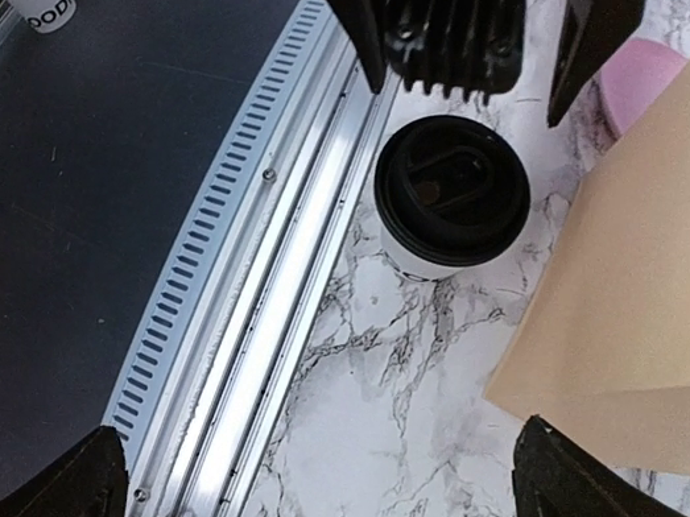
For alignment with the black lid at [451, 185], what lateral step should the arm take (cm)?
right 7.0
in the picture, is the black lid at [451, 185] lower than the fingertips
no
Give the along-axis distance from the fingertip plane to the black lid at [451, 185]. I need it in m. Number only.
0.154
